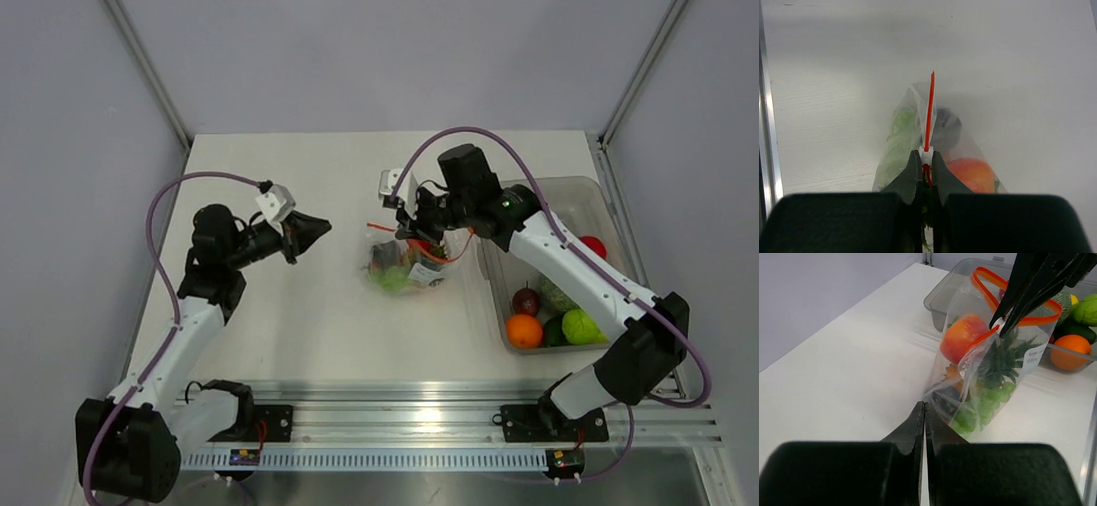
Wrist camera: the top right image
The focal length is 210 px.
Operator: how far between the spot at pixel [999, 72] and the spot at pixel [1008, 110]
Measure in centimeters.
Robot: About 8.1 cm.
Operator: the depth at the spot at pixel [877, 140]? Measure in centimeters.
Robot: I'd estimate 36.8 cm.
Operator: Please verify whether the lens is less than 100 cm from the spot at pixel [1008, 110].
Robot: Yes.
